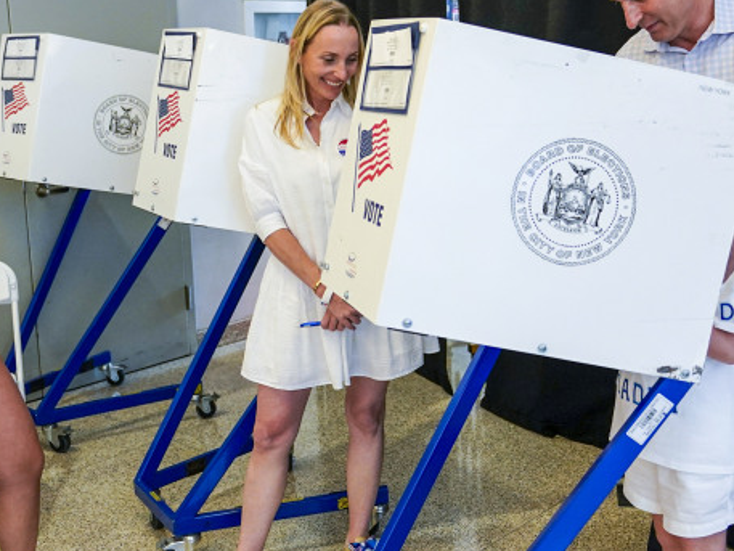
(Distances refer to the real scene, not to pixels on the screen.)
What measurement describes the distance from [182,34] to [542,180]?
5.79ft

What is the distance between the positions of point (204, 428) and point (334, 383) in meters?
1.49

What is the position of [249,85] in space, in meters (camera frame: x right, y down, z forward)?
(-0.33, -0.53, 2.91)

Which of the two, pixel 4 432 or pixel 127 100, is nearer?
pixel 4 432

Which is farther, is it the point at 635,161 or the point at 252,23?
the point at 252,23

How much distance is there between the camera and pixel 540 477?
10.8ft

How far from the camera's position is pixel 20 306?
13.3 ft

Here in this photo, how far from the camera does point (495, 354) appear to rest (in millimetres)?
1801

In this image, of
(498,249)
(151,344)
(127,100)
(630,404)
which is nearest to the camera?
(498,249)

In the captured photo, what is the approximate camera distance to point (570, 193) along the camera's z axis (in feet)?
5.00

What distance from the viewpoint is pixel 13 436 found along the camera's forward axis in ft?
7.76

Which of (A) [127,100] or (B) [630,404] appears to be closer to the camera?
(B) [630,404]

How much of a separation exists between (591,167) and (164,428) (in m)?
1.93

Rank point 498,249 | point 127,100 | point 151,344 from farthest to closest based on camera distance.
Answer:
point 151,344 → point 127,100 → point 498,249

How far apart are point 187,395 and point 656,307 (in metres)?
1.81

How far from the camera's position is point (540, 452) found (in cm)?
353

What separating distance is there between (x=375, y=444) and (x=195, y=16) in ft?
8.49

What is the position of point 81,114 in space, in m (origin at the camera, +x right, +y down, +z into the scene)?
(-0.98, -0.55, 3.54)

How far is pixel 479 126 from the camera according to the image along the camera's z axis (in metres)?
1.48

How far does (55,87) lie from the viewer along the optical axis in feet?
11.4

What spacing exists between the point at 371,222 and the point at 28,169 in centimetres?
224

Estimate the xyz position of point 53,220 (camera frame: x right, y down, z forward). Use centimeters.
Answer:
(-124, -22, 407)

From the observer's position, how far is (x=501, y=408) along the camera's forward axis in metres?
3.84
